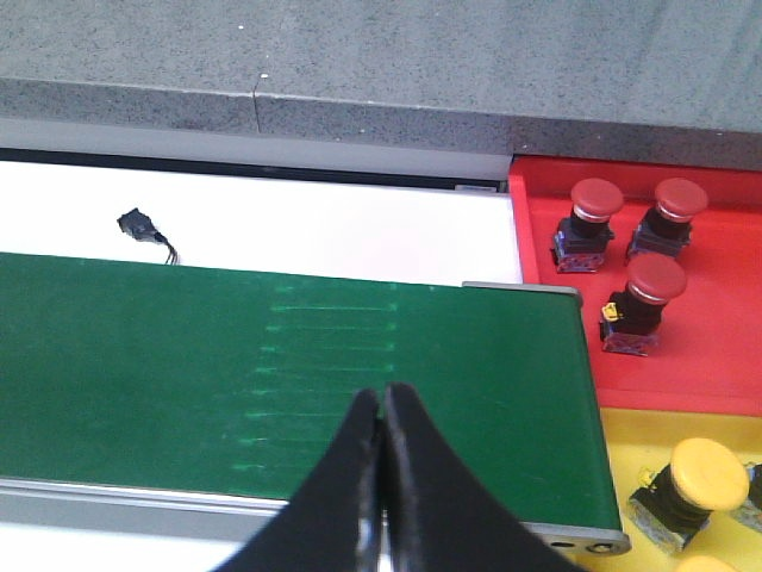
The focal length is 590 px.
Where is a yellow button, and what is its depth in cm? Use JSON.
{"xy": [710, 477], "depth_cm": 30.1}
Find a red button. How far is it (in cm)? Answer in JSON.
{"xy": [657, 277], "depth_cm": 38.9}
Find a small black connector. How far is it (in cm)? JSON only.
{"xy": [136, 223], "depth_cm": 49.7}
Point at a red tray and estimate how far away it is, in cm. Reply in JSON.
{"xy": [705, 366], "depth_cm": 43.2}
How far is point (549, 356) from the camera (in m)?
0.356
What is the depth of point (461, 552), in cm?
6.2
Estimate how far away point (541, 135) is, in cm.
48.7
